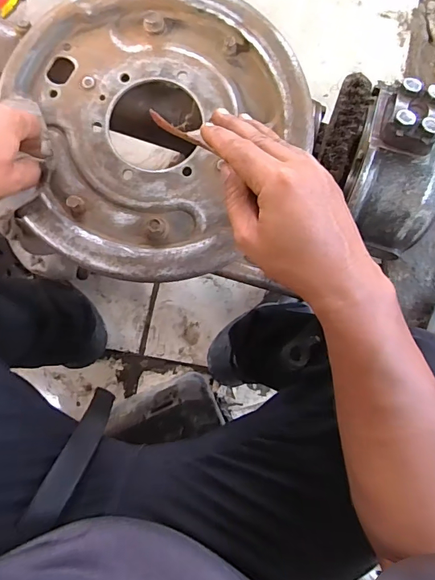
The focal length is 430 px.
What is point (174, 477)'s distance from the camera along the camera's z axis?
1.319 ft

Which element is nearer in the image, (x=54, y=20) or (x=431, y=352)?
(x=431, y=352)

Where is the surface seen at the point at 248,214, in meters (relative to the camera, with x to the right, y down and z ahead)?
(0.021, -0.051, 0.285)

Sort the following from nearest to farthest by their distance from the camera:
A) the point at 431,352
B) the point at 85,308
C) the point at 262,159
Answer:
the point at 262,159
the point at 431,352
the point at 85,308

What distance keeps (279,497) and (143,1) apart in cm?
48.3

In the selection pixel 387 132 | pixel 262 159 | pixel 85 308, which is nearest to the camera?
pixel 262 159

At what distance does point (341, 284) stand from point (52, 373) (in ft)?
2.070

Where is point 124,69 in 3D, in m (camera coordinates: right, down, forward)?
(-0.093, -0.221, 0.420)

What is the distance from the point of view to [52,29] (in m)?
0.415

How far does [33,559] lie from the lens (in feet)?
1.113

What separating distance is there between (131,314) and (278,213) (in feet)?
1.805

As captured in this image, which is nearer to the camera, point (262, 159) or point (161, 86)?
point (262, 159)

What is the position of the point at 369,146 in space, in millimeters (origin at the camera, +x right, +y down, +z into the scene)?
(149, -141, 405)

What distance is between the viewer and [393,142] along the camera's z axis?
0.396 metres

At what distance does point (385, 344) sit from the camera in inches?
10.72

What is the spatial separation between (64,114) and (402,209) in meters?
0.351

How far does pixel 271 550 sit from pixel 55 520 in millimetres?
179

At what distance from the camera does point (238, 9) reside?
0.411 meters

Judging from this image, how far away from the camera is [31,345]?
567 millimetres

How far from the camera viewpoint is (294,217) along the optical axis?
0.259 meters

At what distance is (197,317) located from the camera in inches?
30.59

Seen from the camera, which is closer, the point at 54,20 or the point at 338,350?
the point at 338,350

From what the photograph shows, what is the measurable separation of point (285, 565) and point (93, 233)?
13.24 inches
